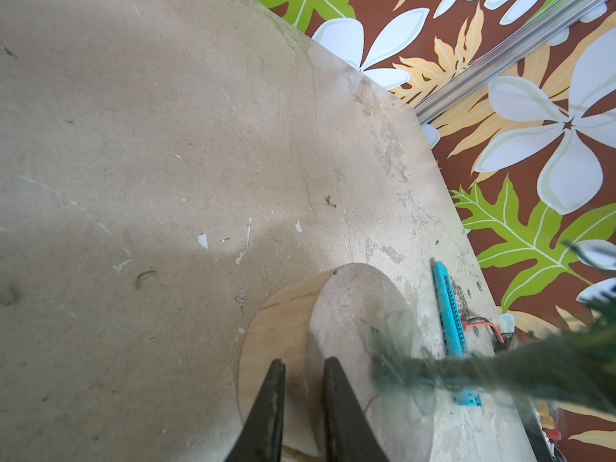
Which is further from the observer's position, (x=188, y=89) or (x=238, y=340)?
(x=188, y=89)

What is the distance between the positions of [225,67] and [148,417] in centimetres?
20.8

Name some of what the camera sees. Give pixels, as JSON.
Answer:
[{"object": "trunk", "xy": [454, 366]}]

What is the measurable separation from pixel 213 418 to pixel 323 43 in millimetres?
402

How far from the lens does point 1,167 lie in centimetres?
9.4

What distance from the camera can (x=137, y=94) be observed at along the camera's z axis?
0.458 ft

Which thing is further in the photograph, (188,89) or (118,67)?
(188,89)

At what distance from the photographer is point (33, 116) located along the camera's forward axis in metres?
0.105

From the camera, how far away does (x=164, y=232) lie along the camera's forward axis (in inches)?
4.94

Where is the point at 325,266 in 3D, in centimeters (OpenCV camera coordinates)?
(1.3, 2.5, 19.5)

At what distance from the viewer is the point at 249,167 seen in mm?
178

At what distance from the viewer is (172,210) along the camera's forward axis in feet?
0.432

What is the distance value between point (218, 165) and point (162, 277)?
0.073 meters

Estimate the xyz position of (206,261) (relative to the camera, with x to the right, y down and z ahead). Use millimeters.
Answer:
(-54, 15, 135)

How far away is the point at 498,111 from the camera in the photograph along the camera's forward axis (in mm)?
497

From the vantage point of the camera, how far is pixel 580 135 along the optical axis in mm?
424

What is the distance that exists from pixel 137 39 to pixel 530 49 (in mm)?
605

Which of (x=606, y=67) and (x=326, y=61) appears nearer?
(x=326, y=61)
